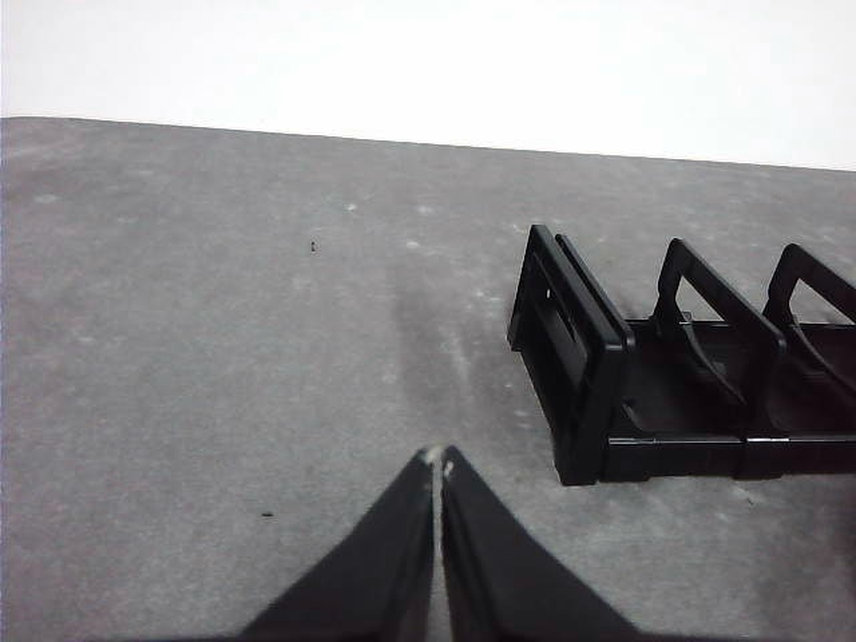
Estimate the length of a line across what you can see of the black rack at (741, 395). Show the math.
True span ≈ 12.8 cm
Edges: (682, 241), (682, 474)
Span in the image = 474 - 241 = 233 px
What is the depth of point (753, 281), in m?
0.487
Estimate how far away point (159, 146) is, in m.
0.612
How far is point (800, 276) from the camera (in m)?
0.354
